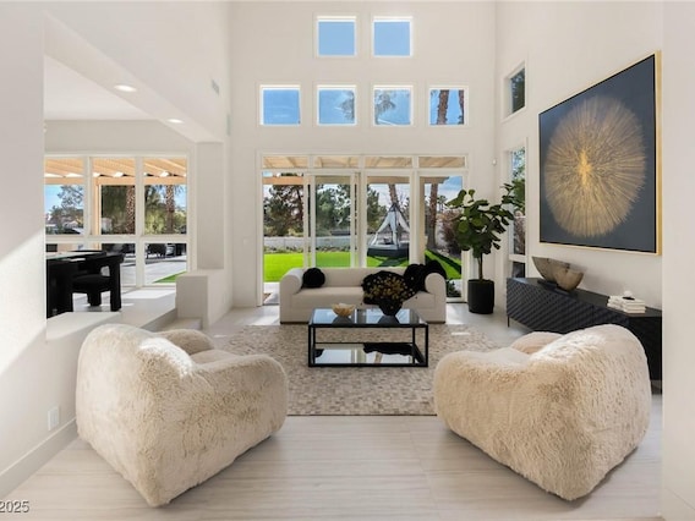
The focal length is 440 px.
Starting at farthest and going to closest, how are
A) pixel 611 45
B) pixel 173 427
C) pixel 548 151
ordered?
pixel 548 151, pixel 611 45, pixel 173 427

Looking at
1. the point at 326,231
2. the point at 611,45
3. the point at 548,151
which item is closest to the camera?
the point at 611,45

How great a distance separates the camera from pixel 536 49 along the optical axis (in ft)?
19.3

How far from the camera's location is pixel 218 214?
6806mm

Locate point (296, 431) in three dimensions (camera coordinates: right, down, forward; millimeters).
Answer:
(-335, 1127, 2905)

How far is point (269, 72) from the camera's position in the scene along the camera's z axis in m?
7.30

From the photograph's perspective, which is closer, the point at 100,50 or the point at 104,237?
the point at 100,50

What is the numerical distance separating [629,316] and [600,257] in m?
1.26

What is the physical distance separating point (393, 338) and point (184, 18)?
14.4 ft

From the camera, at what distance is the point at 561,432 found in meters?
2.11

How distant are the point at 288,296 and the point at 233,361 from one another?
3.54 meters

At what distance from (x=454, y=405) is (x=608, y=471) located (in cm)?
86

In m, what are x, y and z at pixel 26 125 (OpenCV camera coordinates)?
(-1.76, -0.74, 2.42)

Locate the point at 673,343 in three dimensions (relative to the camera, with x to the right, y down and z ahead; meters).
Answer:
(1.44, 0.37, 1.93)

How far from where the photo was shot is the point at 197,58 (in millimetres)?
5532

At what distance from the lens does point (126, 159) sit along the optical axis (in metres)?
8.06

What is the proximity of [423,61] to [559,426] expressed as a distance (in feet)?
21.9

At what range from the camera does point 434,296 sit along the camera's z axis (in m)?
6.08

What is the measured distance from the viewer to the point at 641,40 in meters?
3.87

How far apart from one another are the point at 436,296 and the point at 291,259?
9.06ft

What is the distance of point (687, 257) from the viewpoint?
6.13 feet

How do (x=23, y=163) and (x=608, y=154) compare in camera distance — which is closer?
(x=23, y=163)
